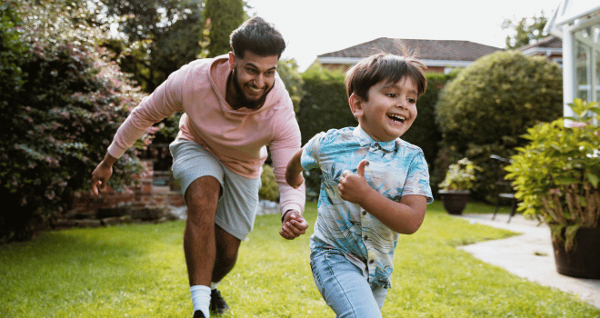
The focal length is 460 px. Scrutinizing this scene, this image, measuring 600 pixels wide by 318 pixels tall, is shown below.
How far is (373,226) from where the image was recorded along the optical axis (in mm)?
1746

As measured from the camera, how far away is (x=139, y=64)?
38.6ft

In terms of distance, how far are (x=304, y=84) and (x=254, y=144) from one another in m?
8.79

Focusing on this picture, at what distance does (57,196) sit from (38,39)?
67.8 inches

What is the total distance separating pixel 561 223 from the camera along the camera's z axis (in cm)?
426

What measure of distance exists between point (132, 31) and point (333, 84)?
5.58m

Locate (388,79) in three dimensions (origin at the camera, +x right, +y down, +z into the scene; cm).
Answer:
(34, -31, 178)

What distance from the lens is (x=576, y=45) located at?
7.32 metres

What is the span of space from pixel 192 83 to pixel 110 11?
11.4m

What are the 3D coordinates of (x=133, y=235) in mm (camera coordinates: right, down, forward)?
(-2171, 1000, 5969)

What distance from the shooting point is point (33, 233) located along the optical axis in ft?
18.8

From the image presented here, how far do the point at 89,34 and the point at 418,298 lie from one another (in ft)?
15.2

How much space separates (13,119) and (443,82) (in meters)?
10.8

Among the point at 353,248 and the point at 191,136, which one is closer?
the point at 353,248

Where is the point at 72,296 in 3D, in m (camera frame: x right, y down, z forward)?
(-1.63, 0.99, 3.29)

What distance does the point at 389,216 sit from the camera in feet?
5.10

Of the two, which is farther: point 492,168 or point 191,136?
point 492,168

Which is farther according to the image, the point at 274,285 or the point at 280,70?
the point at 280,70

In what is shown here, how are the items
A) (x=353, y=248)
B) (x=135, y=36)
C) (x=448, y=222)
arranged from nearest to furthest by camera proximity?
(x=353, y=248) → (x=448, y=222) → (x=135, y=36)

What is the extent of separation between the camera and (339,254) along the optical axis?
181 cm

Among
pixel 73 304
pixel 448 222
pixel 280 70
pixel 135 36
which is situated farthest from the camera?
pixel 135 36

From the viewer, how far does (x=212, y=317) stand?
286cm

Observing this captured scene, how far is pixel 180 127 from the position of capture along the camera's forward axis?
2906 mm
